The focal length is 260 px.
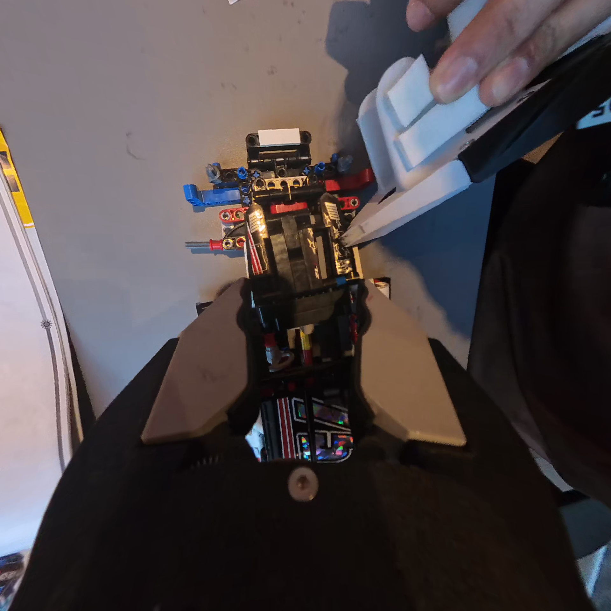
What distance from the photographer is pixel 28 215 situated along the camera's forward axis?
0.157 m

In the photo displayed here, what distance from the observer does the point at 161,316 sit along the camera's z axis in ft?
0.595

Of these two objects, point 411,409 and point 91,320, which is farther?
point 91,320

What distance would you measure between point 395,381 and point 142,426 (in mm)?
68

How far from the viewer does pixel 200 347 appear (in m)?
0.087

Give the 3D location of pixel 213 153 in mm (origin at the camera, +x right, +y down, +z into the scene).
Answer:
(-61, -100, 168)

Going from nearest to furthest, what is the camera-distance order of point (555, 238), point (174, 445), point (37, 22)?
1. point (174, 445)
2. point (37, 22)
3. point (555, 238)

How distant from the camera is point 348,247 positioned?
150 millimetres

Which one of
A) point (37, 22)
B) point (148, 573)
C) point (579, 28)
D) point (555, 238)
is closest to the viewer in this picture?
point (148, 573)

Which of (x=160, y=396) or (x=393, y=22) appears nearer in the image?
(x=160, y=396)

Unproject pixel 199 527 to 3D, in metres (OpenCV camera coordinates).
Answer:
(-0.018, 0.038, 0.044)

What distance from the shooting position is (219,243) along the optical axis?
0.165 metres

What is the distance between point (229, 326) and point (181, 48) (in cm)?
17.9

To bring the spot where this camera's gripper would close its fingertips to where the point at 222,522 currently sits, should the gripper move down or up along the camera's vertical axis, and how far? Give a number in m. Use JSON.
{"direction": "down", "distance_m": 0.053}

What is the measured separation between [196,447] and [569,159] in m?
0.271

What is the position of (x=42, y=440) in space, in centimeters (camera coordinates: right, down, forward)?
(-16.4, 8.4, 16.0)

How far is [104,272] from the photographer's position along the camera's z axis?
0.170m

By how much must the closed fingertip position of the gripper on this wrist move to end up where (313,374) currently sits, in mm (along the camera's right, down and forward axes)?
(5, 53, -13)

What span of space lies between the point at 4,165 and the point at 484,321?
0.365 m

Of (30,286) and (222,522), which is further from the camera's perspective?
(30,286)

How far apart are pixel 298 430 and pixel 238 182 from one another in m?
0.152

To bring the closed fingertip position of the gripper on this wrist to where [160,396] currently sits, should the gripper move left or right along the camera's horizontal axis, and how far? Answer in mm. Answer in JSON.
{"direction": "left", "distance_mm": 40}

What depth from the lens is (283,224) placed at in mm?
143

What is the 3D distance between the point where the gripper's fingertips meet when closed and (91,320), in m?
0.149

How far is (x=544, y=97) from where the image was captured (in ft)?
0.313

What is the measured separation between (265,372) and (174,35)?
0.675 feet

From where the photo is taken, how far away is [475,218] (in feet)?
0.688
